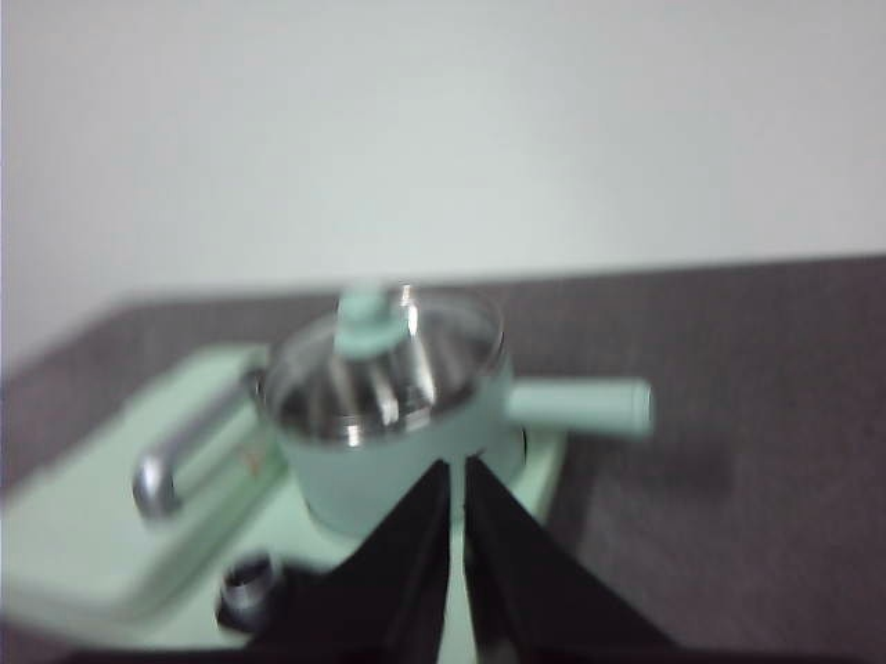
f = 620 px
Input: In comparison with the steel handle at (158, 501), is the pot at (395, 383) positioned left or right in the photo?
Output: right
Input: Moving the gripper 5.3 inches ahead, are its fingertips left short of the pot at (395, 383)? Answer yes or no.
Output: yes
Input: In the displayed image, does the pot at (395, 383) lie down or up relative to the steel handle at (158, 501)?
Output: up
